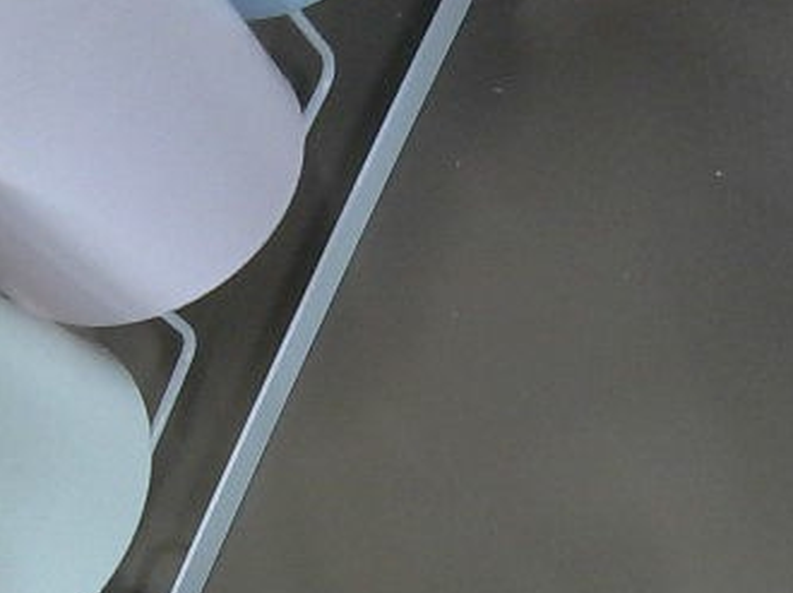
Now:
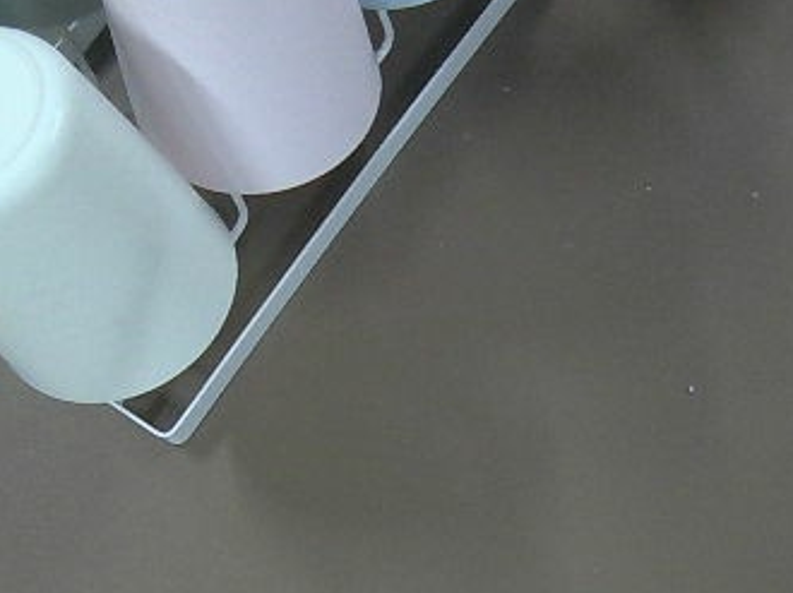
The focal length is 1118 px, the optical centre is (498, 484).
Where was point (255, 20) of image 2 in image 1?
[46, 66]
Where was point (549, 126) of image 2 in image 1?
[565, 121]
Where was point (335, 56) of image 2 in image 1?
[202, 93]
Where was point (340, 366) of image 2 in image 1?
[354, 504]
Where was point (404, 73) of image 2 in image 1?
[363, 100]
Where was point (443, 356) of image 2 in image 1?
[486, 462]
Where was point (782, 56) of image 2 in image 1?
out of view
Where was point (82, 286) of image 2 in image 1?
out of view
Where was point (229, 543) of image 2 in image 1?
out of view
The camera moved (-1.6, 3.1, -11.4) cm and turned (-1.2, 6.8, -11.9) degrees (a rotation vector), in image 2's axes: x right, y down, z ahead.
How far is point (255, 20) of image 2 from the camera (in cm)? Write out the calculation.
Same point in image 1: (46, 66)
Lens distortion: small
Corrected for the turn = (46, 66) rotated by (1.2, -6.8, 11.9) degrees = (-14, -88)
Shift in x = -14 - 255 = -269 px
Pixels from centre = -14 - 498 = -512 px
Depth = (focal length * move right - pixels from centre * move ahead) / shift = (1118 * (-1.6) - (-512) * (-11.4)) / (-269) = (-1788.8 - 5836.8) / (-269) = -7625.6 / (-269) = 28.3 cm
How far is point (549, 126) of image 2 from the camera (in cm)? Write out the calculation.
Same point in image 1: (565, 121)
Lens distortion: small
Corrected for the turn = (565, 121) rotated by (1.2, -6.8, 11.9) degrees = (509, 105)
Shift in x = 509 - 549 = -40 px
Pixels from centre = 509 - 498 = 11 px
Depth = (focal length * move right - pixels from centre * move ahead) / shift = (1118 * (-1.6) - 11 * (-11.4)) / (-40) = (-1788.8 - (-125.4)) / (-40) = -1663.4 / (-40) = 41.6 cm
